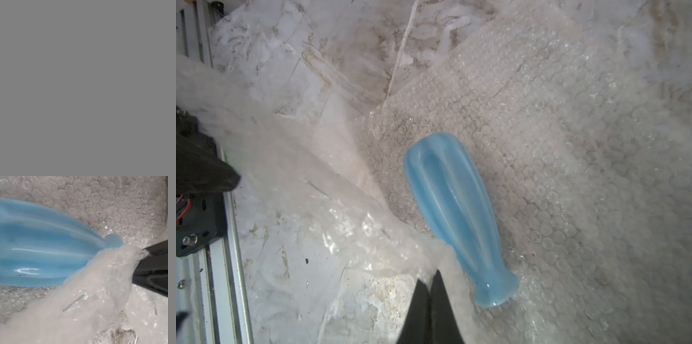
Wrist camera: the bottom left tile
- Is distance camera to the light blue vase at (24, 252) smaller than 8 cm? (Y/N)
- N.
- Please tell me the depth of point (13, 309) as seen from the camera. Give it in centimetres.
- Roughly 19.9 cm.
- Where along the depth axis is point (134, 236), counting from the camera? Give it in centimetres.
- I'd say 27.5 cm.
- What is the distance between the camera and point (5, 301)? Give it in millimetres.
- 197 mm or so.
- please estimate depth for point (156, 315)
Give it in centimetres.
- It's 27.8 cm away.
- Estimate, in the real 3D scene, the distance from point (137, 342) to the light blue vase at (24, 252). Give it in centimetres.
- approx 17.0 cm
